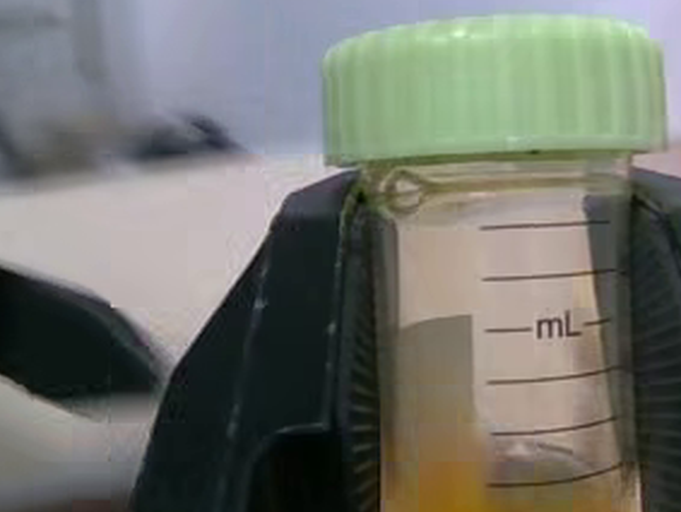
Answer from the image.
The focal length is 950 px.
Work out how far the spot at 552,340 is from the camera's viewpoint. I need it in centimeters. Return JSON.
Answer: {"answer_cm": 8.6}
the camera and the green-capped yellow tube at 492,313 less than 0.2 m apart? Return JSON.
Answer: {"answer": true}
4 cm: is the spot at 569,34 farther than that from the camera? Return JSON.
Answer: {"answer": true}
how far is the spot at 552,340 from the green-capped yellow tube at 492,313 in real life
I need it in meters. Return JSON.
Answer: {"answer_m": 0.006}
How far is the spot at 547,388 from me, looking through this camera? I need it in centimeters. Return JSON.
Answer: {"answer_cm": 8.6}
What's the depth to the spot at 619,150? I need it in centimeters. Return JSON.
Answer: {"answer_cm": 8.4}
